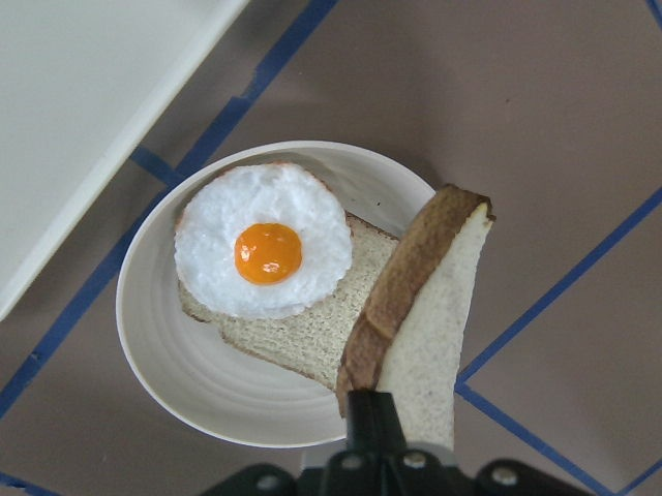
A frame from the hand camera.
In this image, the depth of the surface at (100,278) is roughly 0.28 m.
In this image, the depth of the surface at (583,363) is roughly 0.36 m.
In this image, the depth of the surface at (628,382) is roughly 0.37 m.
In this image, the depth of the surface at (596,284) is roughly 0.33 m.
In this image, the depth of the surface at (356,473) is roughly 0.11 m.
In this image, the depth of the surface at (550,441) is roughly 0.39 m.
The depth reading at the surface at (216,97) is 0.24 m.
